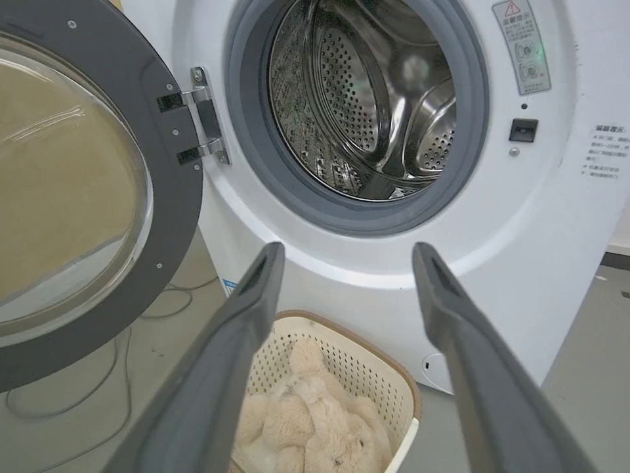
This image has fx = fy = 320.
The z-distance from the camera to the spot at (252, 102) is 45.4 cm.
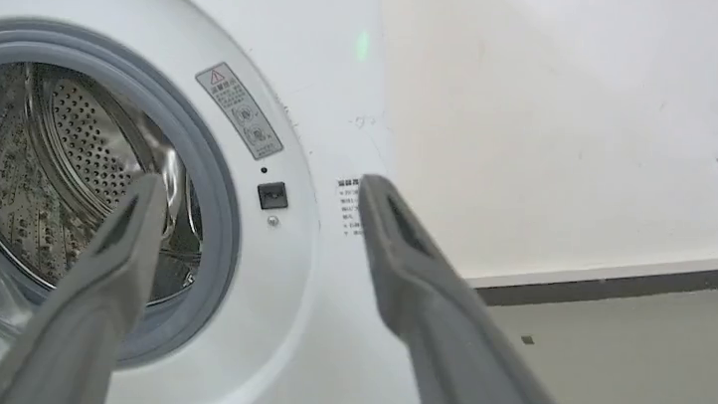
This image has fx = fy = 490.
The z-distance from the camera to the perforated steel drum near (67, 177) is 70.9 cm.
